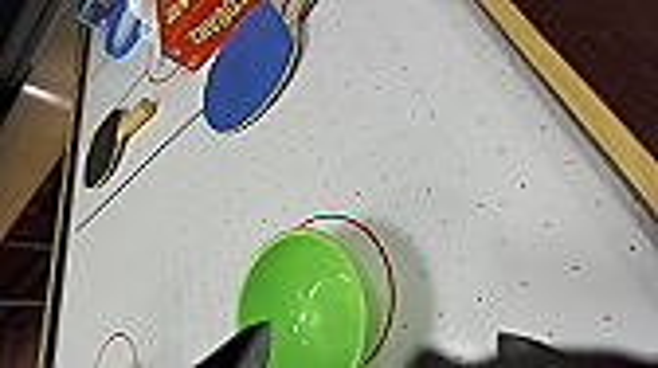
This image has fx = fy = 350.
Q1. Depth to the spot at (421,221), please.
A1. The spot at (421,221) sits about 24.3 cm away.

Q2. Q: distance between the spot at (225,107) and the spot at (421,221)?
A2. Somewhere around 28.3 cm.

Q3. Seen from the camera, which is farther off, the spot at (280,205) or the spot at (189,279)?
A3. The spot at (189,279), by depth.

